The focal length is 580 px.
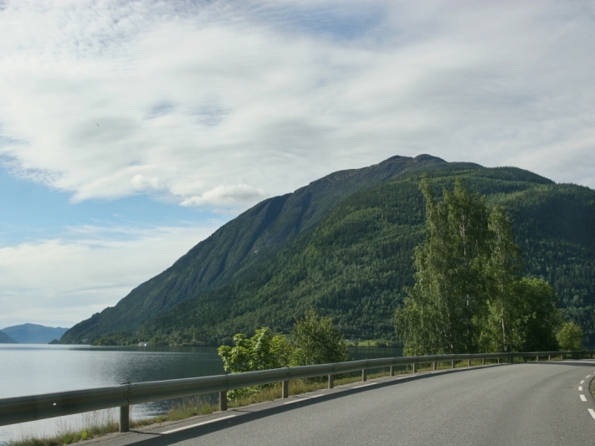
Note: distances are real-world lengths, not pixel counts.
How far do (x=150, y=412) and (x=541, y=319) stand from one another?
40.1 m

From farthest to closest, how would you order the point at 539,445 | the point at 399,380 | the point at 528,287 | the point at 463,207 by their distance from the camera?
1. the point at 528,287
2. the point at 463,207
3. the point at 399,380
4. the point at 539,445

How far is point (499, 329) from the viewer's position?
53.1 metres

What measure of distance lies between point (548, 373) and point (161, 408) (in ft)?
84.7

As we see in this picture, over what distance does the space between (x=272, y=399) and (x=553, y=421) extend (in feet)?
21.0

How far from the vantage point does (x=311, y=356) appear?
1526 inches

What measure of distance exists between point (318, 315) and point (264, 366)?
441 inches

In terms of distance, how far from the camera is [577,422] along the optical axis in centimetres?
1079

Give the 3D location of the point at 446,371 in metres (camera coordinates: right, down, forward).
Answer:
(6.81, 6.81, 26.38)

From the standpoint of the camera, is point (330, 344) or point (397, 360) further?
point (330, 344)

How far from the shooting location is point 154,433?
9180mm

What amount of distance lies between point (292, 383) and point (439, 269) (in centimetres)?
2801

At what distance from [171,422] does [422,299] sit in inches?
1436

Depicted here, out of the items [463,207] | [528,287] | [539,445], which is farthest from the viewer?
[528,287]

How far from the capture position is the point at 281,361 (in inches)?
1454

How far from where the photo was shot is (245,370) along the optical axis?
3015 centimetres

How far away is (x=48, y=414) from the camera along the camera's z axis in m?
8.18

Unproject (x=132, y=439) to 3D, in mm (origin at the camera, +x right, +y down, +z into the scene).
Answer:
(-2476, 3258, 8738)

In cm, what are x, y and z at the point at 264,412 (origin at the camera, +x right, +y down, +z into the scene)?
(-65, 380, 1158)

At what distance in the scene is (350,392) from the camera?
15.8 meters

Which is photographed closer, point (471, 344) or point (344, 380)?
point (344, 380)

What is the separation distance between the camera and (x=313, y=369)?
1617 cm

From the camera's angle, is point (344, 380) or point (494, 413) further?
point (344, 380)
